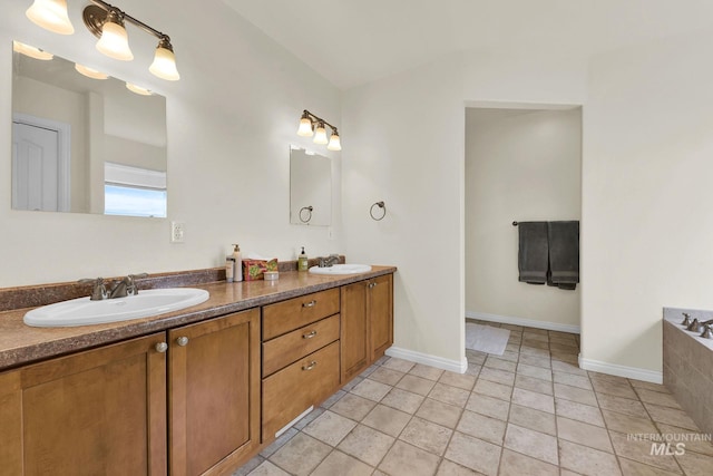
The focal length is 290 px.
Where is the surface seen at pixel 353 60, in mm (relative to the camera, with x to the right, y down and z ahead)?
(-24, -1516, 2492)

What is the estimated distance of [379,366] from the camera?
2.50 meters

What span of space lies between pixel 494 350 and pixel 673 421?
1.22 meters

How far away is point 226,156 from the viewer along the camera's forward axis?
188 centimetres

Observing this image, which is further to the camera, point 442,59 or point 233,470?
point 442,59

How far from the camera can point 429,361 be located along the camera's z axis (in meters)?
2.50

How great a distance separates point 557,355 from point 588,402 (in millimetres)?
829

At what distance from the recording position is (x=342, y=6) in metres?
1.89

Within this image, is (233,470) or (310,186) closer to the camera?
(233,470)

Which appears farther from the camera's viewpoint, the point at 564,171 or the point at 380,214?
the point at 564,171

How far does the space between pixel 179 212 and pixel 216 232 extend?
240 millimetres

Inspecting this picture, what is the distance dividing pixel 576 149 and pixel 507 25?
6.17ft

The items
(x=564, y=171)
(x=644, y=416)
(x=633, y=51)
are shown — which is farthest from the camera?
(x=564, y=171)

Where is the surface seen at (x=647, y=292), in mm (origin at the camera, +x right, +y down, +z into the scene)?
(2181, 409, 2180)

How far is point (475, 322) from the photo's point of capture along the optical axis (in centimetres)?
371

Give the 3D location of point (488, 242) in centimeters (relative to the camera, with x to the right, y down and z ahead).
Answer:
(172, 6, 379)

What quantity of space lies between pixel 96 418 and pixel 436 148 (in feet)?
8.28

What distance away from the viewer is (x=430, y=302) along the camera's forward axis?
2508 mm

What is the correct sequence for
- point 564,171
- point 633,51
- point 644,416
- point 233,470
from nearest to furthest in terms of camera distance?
point 233,470 → point 644,416 → point 633,51 → point 564,171

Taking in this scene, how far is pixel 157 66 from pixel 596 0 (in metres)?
2.57

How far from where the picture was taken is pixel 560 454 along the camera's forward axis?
1464mm

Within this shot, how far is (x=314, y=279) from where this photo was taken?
1902 mm

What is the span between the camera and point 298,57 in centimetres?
243
